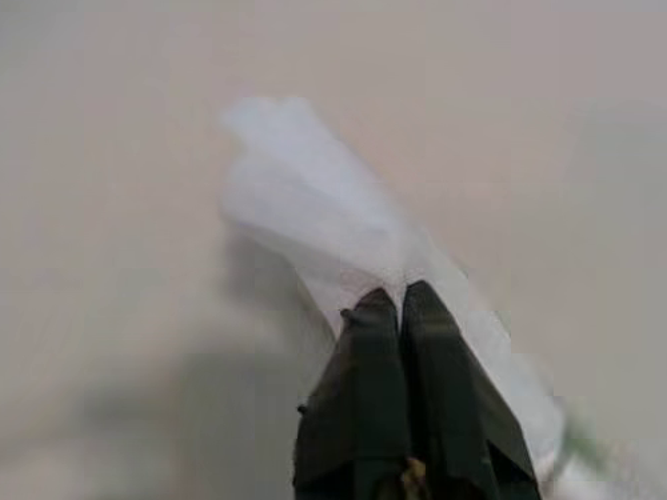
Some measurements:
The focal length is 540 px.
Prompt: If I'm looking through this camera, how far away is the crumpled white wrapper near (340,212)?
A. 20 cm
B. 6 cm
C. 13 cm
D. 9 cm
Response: C. 13 cm

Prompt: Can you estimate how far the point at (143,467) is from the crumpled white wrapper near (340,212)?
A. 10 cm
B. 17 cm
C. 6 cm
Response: A. 10 cm

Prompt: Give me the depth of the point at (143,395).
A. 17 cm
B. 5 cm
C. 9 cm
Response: A. 17 cm

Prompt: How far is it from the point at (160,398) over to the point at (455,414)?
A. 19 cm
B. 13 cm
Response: B. 13 cm

